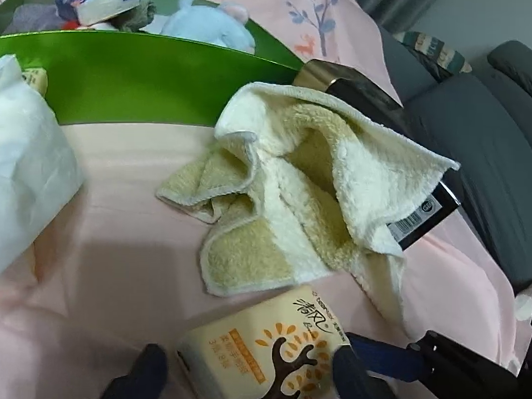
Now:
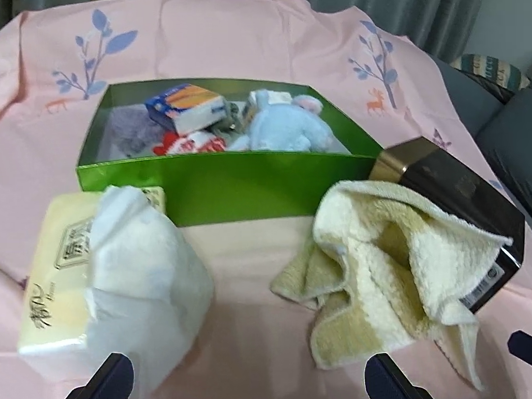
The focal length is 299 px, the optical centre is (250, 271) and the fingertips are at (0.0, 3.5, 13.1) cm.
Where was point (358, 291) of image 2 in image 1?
[264, 204]
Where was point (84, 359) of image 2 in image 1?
out of view
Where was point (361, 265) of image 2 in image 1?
[269, 180]
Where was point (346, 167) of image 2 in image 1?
[264, 76]
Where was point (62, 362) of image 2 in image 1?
out of view
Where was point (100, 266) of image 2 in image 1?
out of view
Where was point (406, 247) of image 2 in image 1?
[328, 159]
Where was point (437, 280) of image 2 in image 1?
[366, 197]
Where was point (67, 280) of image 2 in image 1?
out of view
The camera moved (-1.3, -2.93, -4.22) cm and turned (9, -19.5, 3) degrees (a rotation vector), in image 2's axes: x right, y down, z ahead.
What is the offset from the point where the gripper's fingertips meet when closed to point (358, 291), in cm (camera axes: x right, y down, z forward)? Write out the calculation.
In image 1: (264, 204)
Lens distortion: small
Corrected for the turn = (264, 204) rotated by (-9, 19.5, -3) degrees = (368, 246)
Disparity in y = 246 - 291 = -45 px
Pixels from centre = 246 - 271 = -25 px
Depth = (focal length · move down - pixels from centre · move ahead) / disparity = (299 · (-2.93) - (-25) · (-4.22)) / (-45) = (-876.07 - 105.5) / (-45) = -981.57 / (-45) = 21.8 cm
Right of the camera ≈ 8.2 cm
Down from the camera ≈ 1.5 cm
From the fingertips = (right, down, depth) - fingertips = (8.2, 1.5, 21.8) - (0.0, 3.5, 13.1) = (8.2, -2.0, 8.7) cm
Between the fingers? no
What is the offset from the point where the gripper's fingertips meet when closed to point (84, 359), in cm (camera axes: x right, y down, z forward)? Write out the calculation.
In image 1: out of view, so can't triangulate
Depth ≈ 13.3 cm
Right of the camera ≈ -8.6 cm
Down from the camera ≈ 4.6 cm
From the fingertips = (right, down, depth) - fingertips = (-8.6, 4.6, 13.3) - (0.0, 3.5, 13.1) = (-8.6, 1.1, 0.2) cm
Between the fingers? no
